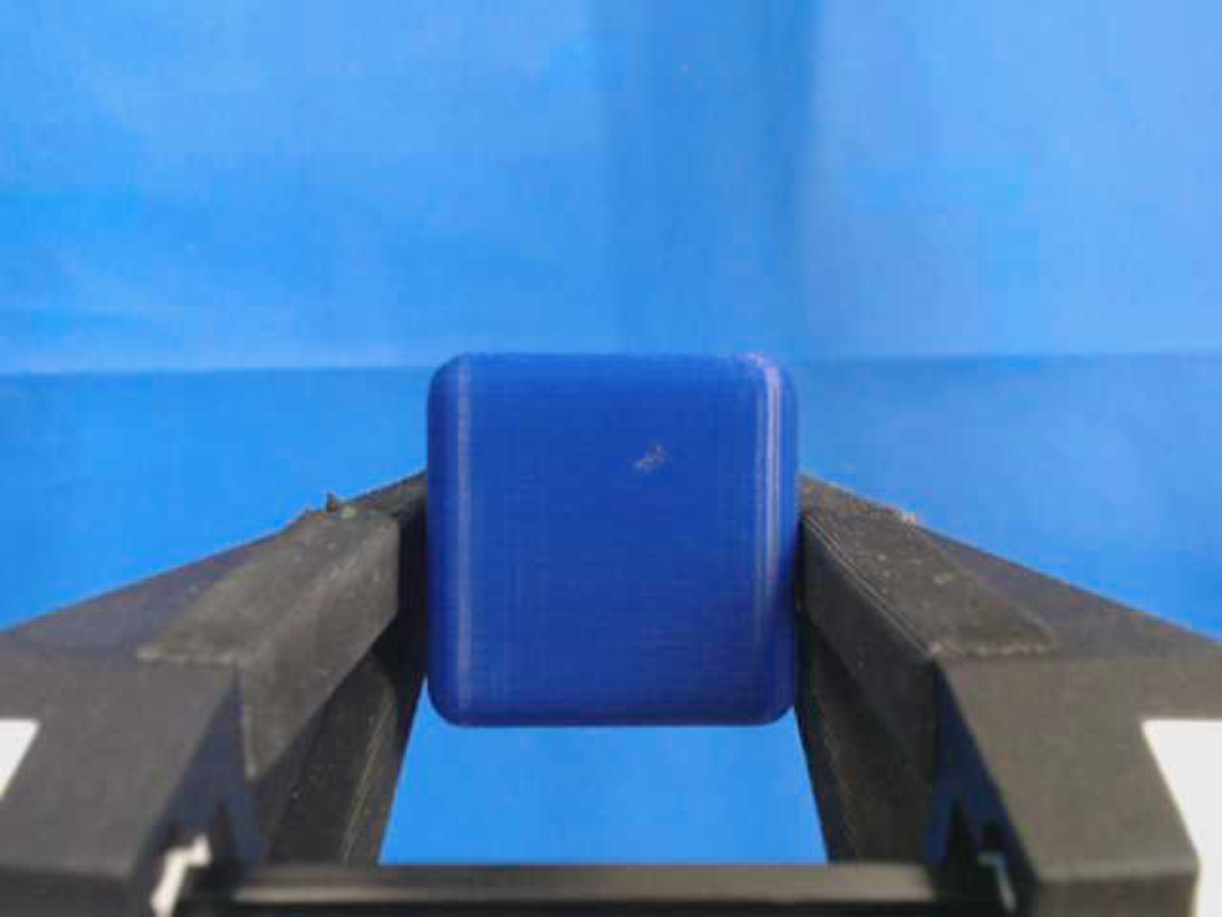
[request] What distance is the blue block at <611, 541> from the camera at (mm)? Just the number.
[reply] 135
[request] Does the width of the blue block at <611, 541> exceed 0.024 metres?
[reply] Yes
